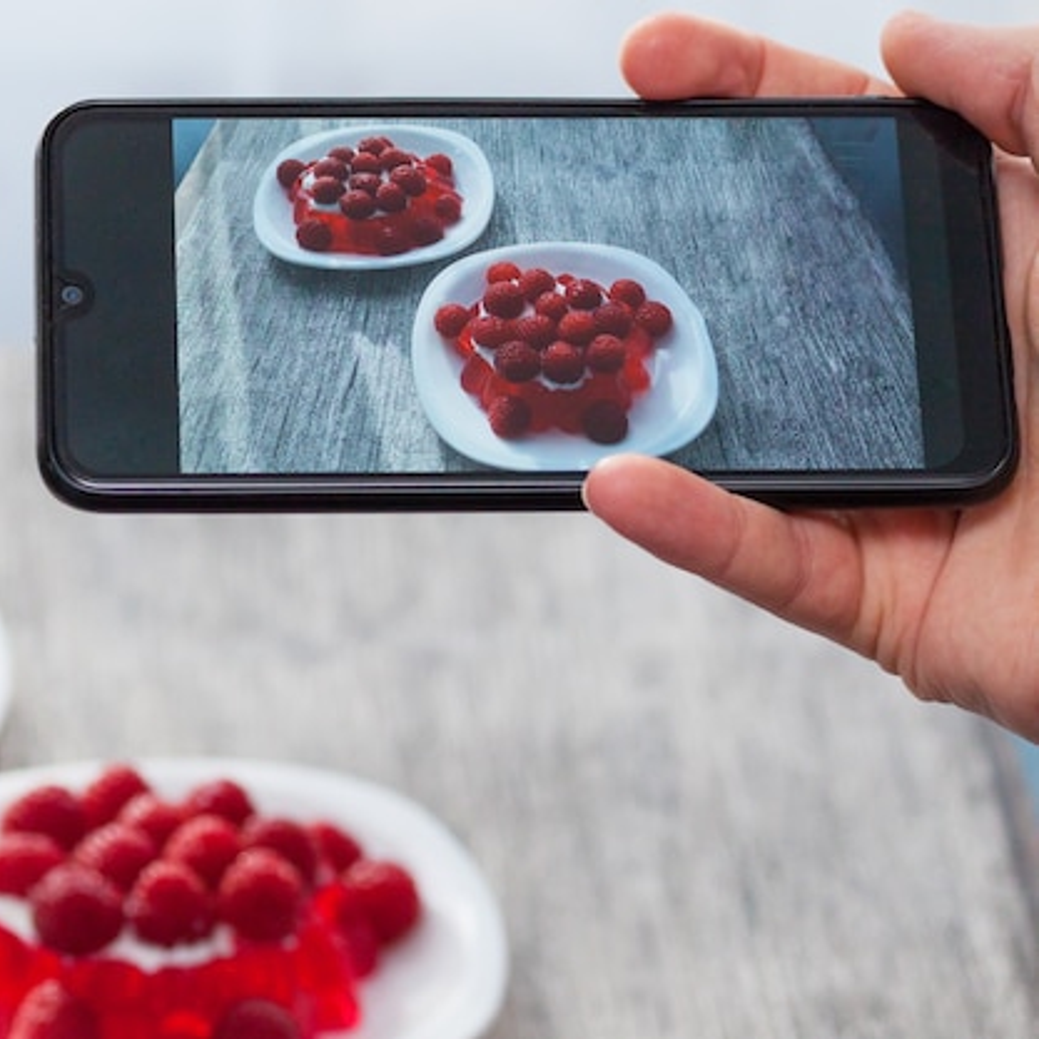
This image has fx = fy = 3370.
[INFO] the black smartphone located at (517,302) size along longest axis (centimeters): 16.4
[INFO] the raspberry located at (75,910) span across (centimeters): 1.9
[INFO] deeper object, the black smartphone located at (517,302) vs the raspberry located at (75,910): raspberry
[INFO] the black smartphone located at (517,302)_width (centimeters): 6.8
